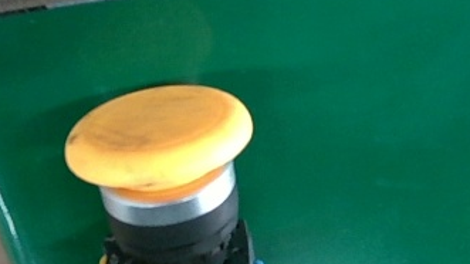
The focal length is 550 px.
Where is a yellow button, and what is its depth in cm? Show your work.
Location: (164, 136)
Opposite edges: (65, 156), (251, 122)
Size in the image = √((251 - 65)² + (156 - 122)²) = 189 px
Real size ≈ 3.8 cm
Distance from the camera = focal length · real size / size in the image = 550 · 3.8 / 189 = 11.1 cm
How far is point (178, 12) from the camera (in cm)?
12.9
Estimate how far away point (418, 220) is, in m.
0.17
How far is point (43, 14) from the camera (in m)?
0.12
